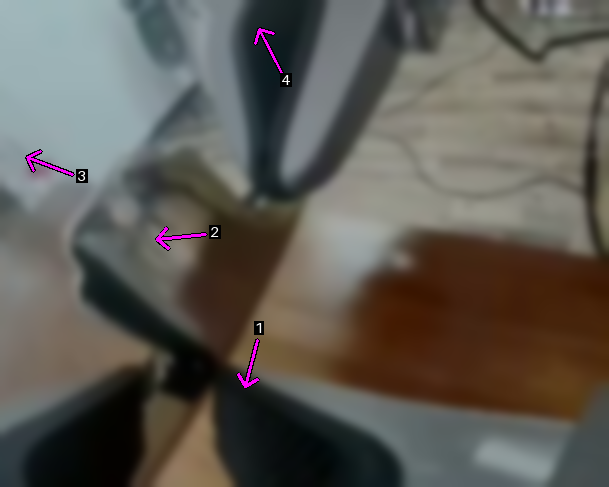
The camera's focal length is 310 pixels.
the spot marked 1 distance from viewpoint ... 7.6 cm
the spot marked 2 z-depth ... 9.5 cm
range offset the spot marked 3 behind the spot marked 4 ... 177.6 cm
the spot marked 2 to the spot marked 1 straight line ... 5.5 cm
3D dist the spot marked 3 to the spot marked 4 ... 304.3 cm
